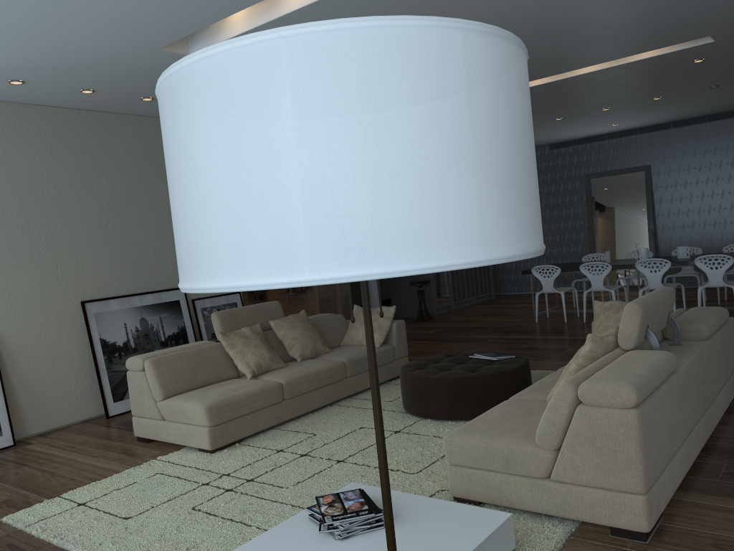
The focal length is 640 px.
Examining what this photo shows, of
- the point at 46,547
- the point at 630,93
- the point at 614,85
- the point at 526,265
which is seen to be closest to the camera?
the point at 46,547

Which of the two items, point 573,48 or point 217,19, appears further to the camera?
point 573,48

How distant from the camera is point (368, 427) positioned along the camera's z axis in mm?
4813

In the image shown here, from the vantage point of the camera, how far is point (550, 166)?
42.1 feet

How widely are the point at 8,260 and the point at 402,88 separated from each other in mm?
5706

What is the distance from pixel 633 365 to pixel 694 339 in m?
1.21

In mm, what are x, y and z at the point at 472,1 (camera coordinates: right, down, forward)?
(728, -1900, 4405)

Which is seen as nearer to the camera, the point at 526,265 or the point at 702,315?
the point at 702,315

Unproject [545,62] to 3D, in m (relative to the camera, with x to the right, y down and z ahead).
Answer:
(1.76, -2.10, 6.27)

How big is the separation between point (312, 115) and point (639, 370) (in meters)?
2.51

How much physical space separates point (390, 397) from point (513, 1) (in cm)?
334

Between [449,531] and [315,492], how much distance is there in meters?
1.21

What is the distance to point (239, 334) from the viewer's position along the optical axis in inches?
217

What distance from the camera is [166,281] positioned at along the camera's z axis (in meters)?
6.87

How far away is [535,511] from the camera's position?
3033 mm

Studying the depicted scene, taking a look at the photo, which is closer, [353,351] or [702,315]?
[702,315]

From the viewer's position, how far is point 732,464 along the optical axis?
11.4ft

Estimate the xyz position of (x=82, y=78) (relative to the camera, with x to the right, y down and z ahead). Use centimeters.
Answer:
(-234, -162, 524)

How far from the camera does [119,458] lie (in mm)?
4768

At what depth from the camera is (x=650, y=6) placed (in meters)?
4.93

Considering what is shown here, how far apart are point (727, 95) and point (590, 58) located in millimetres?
4303

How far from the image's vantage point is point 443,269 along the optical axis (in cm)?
93

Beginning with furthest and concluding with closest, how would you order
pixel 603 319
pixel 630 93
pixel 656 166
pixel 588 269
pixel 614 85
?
pixel 656 166 → pixel 588 269 → pixel 630 93 → pixel 614 85 → pixel 603 319
